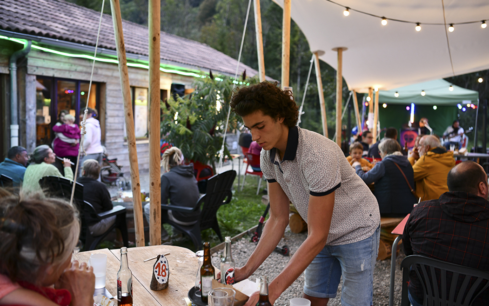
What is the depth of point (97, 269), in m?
1.65
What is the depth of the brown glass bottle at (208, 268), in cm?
150.3
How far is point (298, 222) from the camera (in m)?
5.05
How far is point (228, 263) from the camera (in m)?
1.55
